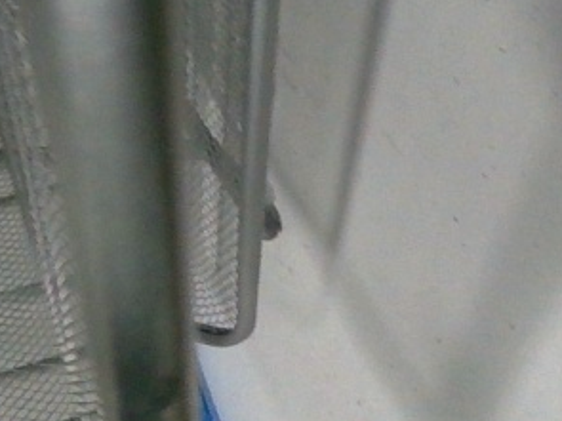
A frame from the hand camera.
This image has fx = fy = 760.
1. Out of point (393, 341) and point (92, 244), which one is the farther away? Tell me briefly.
Looks like point (393, 341).
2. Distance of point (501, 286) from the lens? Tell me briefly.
Depth: 16.4 cm.
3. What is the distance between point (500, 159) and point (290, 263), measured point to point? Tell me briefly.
About 13.9 cm, straight-line.
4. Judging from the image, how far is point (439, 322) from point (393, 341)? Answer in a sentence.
That's roughly 3.0 cm.
